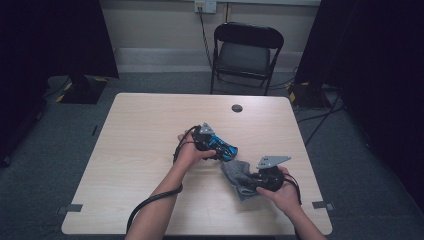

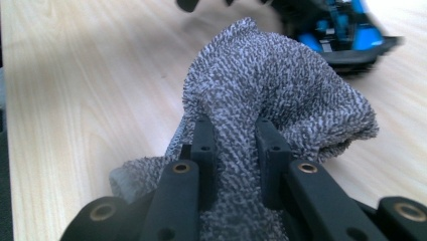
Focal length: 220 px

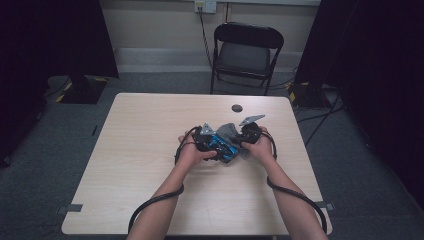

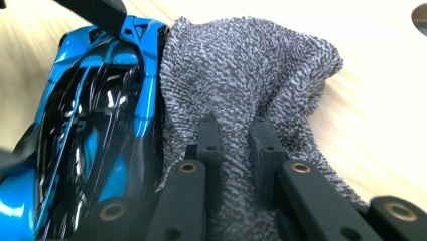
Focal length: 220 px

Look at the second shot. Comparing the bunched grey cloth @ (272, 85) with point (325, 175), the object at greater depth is the bunched grey cloth @ (272, 85).
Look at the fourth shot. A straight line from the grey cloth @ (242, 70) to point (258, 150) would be 0.034 metres long.
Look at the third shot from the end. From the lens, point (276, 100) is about 0.093 metres away.
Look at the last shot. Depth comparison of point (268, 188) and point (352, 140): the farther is point (352, 140).
